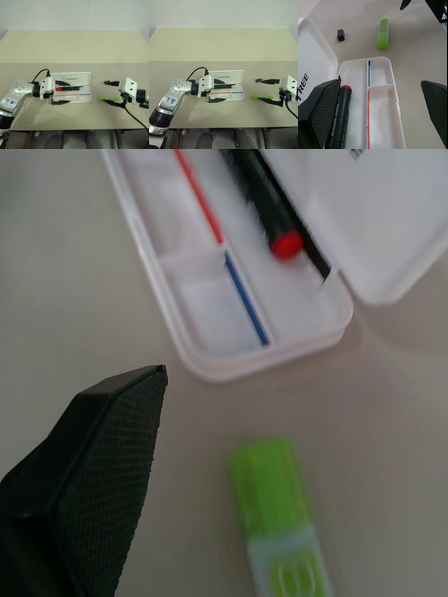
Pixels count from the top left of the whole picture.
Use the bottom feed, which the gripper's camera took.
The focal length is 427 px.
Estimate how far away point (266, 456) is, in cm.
17.8
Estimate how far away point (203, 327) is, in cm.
20.6
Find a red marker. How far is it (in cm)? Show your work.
Position in the image: (257, 179)
Edges: (239, 186), (265, 173)
Span in pixels = sqrt((265 - 239)**2 + (186 - 173)**2) = 29 px
Physical span ~ 1.7 cm
Depth = focal length * physical span / span in pixels = 427 * 1.7 / 29 = 25.0 cm
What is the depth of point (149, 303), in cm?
20.6
